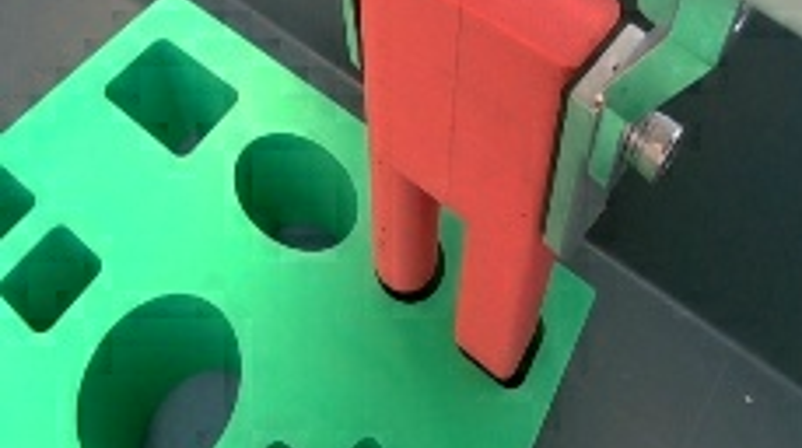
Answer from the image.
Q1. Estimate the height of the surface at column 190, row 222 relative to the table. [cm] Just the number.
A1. 5.0

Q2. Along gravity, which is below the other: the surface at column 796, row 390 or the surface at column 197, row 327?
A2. surface at column 796, row 390

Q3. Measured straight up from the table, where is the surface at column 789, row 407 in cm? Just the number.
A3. 0.0

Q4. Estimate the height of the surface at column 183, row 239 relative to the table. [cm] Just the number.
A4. 5.0

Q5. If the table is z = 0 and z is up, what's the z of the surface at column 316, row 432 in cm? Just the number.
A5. 4.9

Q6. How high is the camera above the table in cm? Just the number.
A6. 22.5

